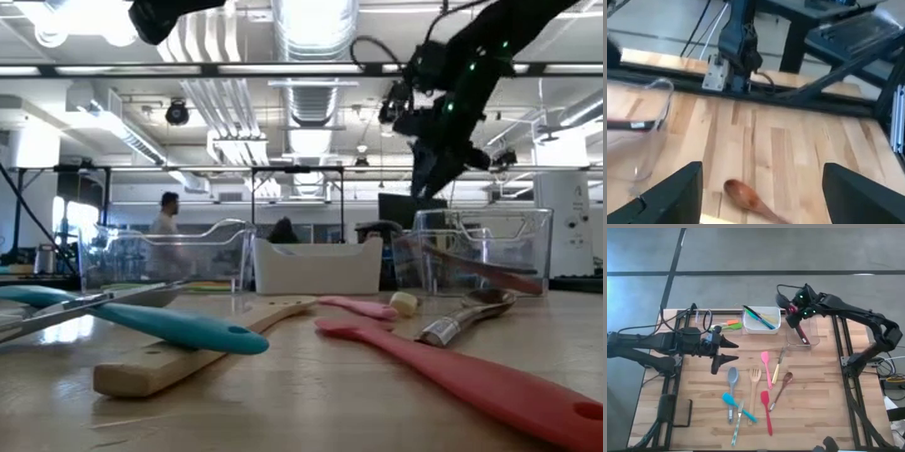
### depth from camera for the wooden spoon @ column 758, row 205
Approximately 44.9 centimetres.

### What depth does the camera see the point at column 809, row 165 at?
Approximately 56.1 centimetres.

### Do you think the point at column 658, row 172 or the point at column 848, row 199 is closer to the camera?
The point at column 848, row 199.

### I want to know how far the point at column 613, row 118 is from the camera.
Approximately 56.6 centimetres.

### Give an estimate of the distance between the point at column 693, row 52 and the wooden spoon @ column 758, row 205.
Approximately 245.1 centimetres.

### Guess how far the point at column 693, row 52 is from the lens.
Approximately 271.7 centimetres.

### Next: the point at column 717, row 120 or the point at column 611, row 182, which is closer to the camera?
The point at column 611, row 182.

